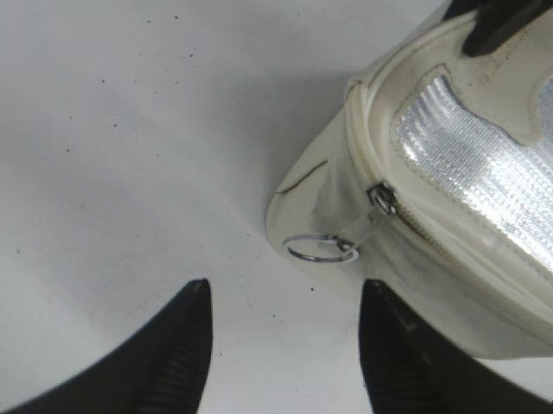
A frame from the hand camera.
offset from gripper axis to the bag at (421, 193): right: 0.046 m and up: 0.021 m
the bag at (421, 193) forward separation from the jaw tips along the tool axis: 0.033 m
